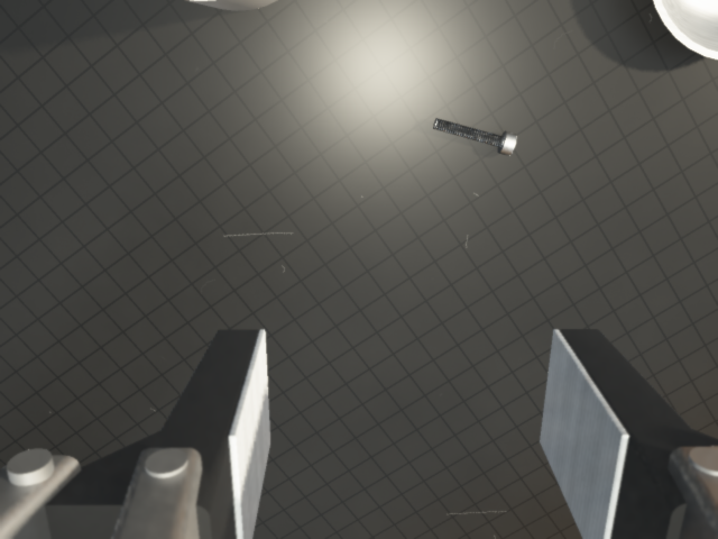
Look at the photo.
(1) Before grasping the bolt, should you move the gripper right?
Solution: Yep.
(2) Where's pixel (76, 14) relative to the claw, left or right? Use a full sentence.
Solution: Horizontally, pixel (76, 14) is offset from the gripper to the left.
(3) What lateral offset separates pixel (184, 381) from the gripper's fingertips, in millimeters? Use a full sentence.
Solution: Relative to the jaws, the side-to-side position of pixel (184, 381) is 105 mm to the left.
